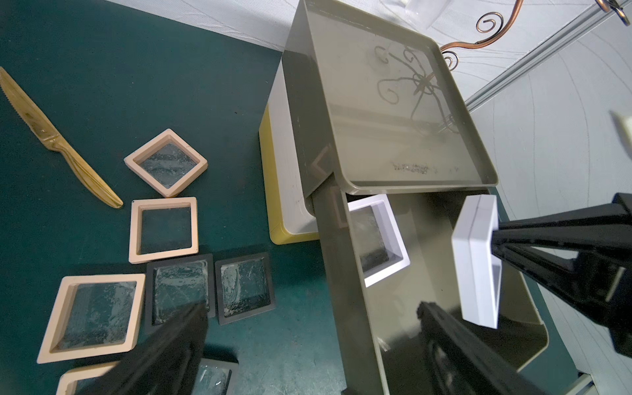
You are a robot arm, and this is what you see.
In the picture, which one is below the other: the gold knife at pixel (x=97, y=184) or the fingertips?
The fingertips.
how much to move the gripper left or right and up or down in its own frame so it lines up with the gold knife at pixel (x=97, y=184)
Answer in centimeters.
Left by 26.0 cm / down by 2.3 cm.
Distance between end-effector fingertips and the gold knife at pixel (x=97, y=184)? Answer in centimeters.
31.6 cm.
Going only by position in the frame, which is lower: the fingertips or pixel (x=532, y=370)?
Pixel (x=532, y=370).
